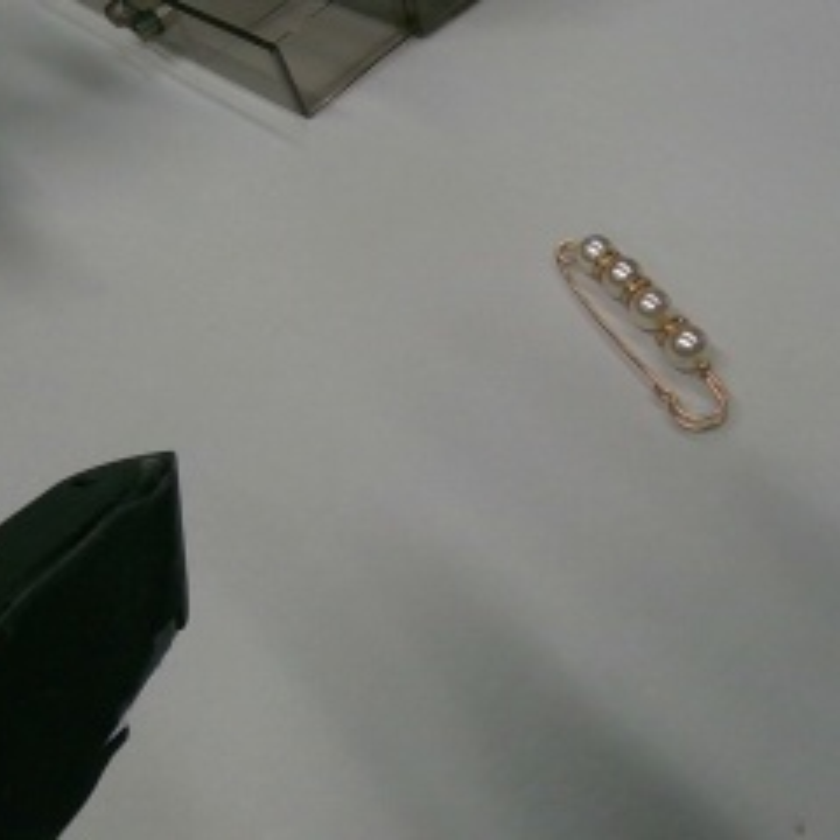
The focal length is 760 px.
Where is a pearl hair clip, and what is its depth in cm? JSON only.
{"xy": [589, 253], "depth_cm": 22.2}
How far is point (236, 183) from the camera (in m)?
0.285
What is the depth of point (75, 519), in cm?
6.3
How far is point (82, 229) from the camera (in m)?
0.287
